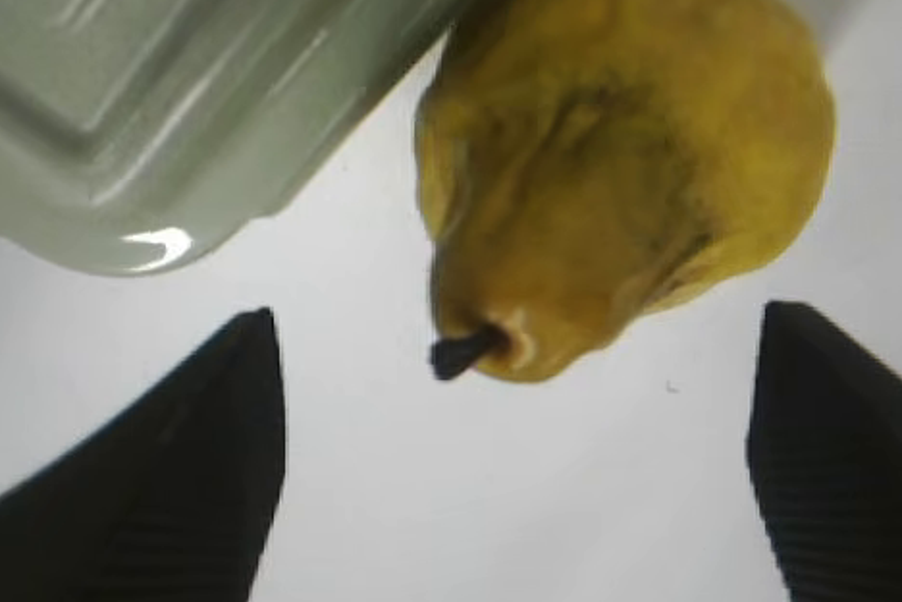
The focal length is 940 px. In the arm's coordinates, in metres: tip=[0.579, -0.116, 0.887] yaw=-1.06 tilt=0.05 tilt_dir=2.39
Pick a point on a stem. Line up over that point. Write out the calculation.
Stem: pixel (463, 354)
Where the gripper would land: (517, 342)
Offset right in the image ~ -0.008 m
Offset up in the image ~ 0.000 m
Image right, in the arm's axes = (cos(yaw), sin(yaw)) = (cos(-1.06), sin(-1.06)) = (0.489, -0.872)
Image up, in the arm's axes = (-sin(yaw), cos(yaw)) = (0.872, 0.489)
Move = offset right * image right + offset up * image up = -0.008 * (0.489, -0.872) + 0.000 * (0.872, 0.489) = (-0.004, 0.007) m
Goal = tip + move = (0.579, -0.116) + (-0.004, 0.007) = (0.575, -0.109) m
Distance to move = sqrt((-0.004)**2 + 0.007**2) = 0.008 m
Lined up to begin with (within 0.02 m)? 0.008 < 0.02, so yes
